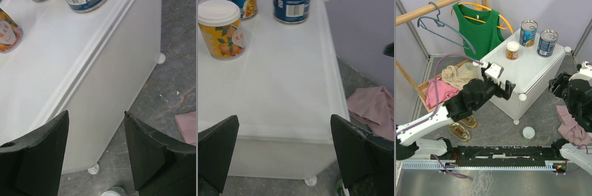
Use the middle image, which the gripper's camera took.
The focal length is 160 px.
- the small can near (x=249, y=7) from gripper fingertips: 297 mm
